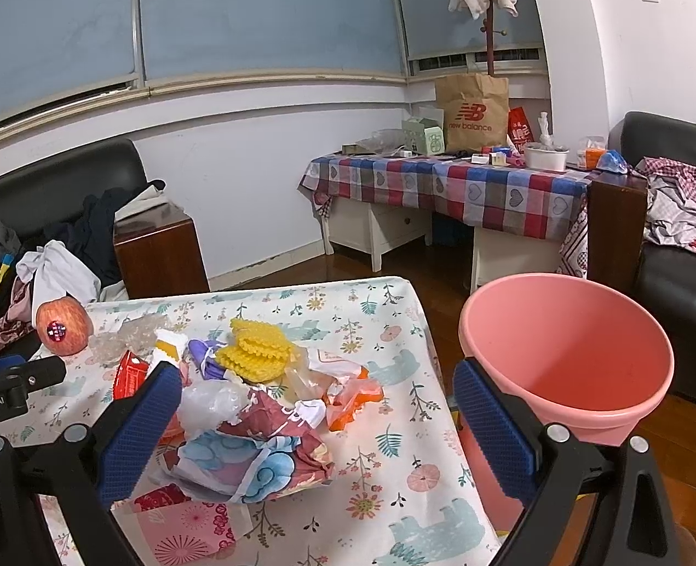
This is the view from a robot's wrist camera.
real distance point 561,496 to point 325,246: 184 cm.
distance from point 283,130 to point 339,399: 153 cm.
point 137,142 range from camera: 107 cm.
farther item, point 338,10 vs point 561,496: Point 338,10.
